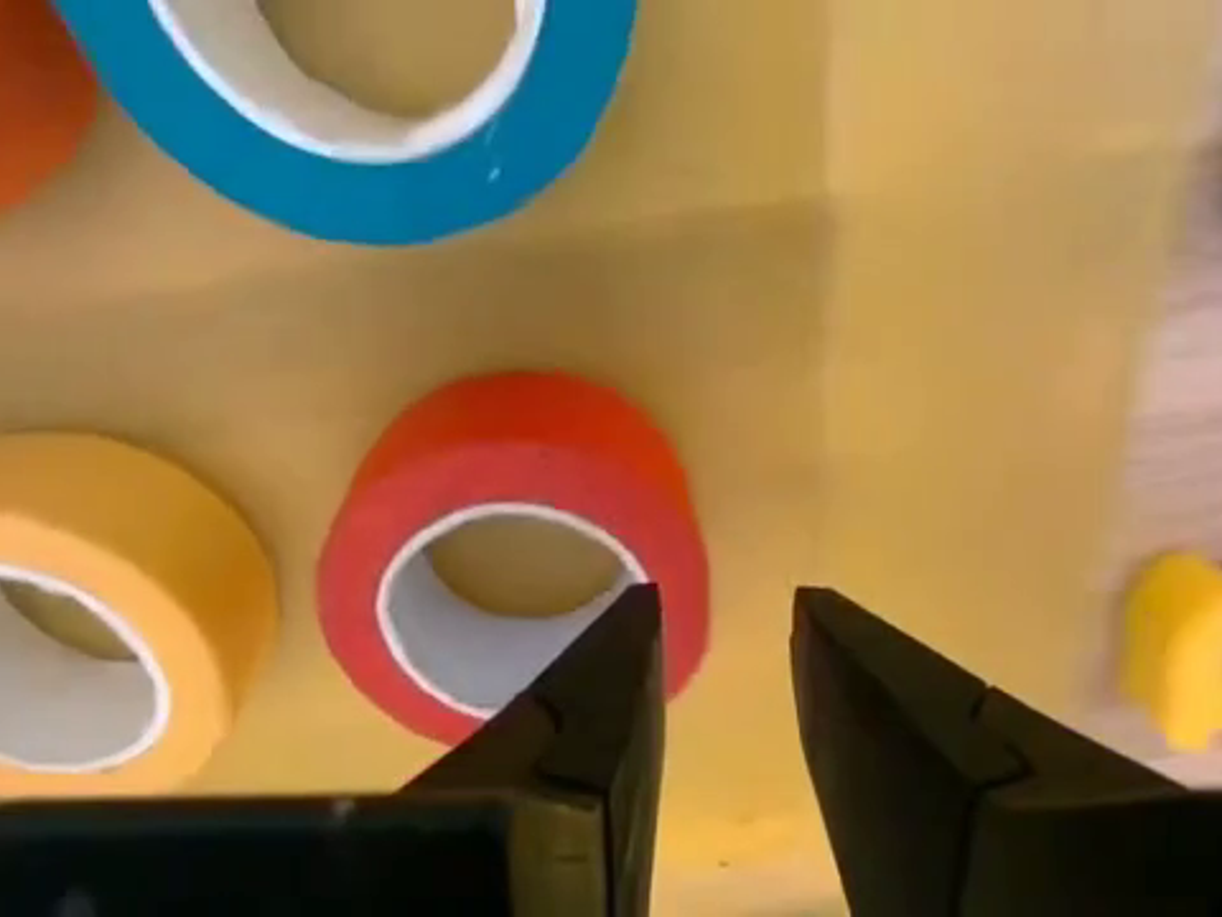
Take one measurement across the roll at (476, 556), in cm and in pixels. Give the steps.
Actual size ≈ 6.1 cm
Endpoints: (320, 591), (691, 510)
Size in the image = sqrt((691 - 320)^2 + (591 - 510)^2) = 380 px
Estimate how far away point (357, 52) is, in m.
0.115
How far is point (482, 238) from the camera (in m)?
0.129
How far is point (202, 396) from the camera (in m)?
0.138
